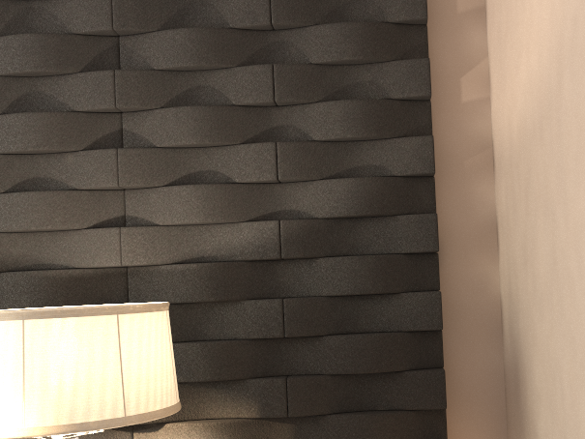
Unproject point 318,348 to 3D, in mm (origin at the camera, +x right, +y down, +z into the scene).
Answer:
(67, 329, 2167)

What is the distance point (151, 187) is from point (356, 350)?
67 centimetres

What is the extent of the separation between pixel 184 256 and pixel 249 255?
0.17 meters

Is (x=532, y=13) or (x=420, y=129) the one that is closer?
(x=532, y=13)

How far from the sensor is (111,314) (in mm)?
1672

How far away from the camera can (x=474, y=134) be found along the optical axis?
2.23m

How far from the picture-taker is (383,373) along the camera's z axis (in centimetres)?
215

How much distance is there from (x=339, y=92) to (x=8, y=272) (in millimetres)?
952

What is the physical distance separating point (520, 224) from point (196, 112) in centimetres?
90

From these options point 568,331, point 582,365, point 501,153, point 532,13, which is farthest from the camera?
point 501,153

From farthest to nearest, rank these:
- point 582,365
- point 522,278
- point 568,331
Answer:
1. point 522,278
2. point 568,331
3. point 582,365

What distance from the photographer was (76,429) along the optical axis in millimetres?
1602

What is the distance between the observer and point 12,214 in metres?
2.26

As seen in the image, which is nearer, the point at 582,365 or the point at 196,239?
the point at 582,365

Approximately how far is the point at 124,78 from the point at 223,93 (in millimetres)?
248

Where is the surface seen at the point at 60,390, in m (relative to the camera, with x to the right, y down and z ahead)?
(-0.42, 0.31, 1.61)

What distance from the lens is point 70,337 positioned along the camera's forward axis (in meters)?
1.63

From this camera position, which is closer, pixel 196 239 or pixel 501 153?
pixel 501 153

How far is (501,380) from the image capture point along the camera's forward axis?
2.17 meters

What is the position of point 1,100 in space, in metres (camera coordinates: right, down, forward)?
(-0.73, -0.30, 2.30)

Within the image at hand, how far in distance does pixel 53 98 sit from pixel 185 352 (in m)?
0.73

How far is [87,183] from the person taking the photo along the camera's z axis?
2.25m

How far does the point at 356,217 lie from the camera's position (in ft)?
7.16
